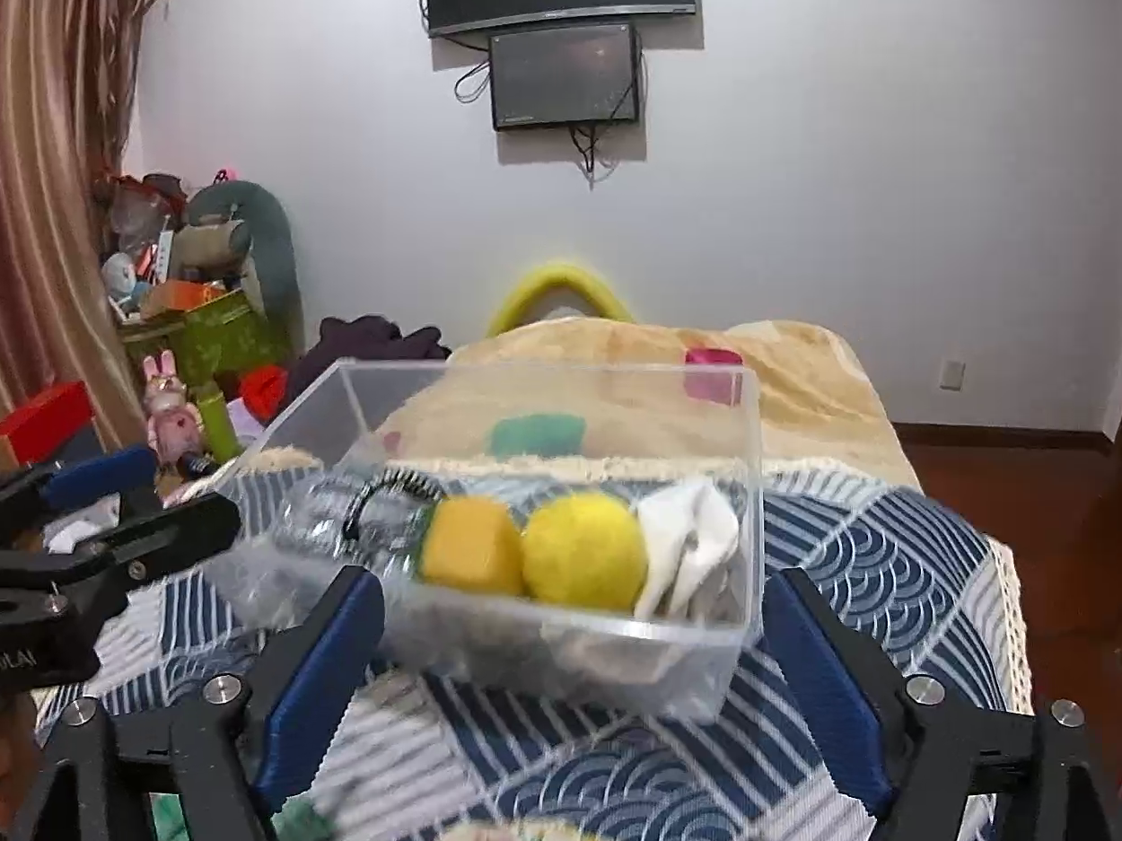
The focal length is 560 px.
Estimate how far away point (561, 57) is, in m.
1.210
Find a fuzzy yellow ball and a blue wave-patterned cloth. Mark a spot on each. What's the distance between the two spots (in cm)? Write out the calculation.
Fuzzy yellow ball: pixel (582, 549), depth ~ 18.6 cm
Blue wave-patterned cloth: pixel (731, 812), depth ~ 16.7 cm
Difference across the image ~ 11.7 cm
Depth difference = 18.6 - 16.7 = 1.9 cm
Distance = sqrt(difference across the image**2 + depth difference**2) = sqrt(11.7**2 + 1.9**2) = 11.9 cm
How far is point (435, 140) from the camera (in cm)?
142.9
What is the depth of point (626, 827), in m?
0.169
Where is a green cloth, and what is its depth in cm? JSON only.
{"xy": [298, 828], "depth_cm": 16.1}
